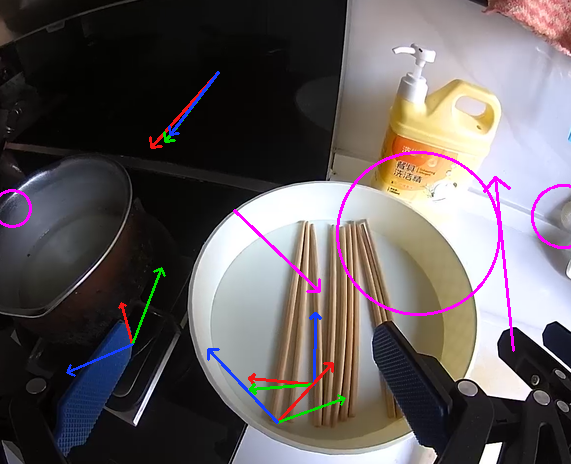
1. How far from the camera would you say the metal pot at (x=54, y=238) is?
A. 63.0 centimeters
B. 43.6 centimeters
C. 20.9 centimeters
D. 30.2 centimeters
D.
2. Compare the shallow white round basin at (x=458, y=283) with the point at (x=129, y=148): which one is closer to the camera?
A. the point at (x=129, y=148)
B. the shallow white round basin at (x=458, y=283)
B.
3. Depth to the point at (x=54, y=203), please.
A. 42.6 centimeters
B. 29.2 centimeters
B.
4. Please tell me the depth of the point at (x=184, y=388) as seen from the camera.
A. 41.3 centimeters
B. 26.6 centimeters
B.
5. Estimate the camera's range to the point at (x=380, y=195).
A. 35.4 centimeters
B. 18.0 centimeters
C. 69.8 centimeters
A.
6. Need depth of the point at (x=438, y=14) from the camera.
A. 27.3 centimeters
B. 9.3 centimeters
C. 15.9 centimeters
A.
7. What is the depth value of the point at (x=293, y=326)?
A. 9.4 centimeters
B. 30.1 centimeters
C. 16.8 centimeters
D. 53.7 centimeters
B.
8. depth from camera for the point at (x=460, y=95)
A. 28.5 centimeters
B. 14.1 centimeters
A.
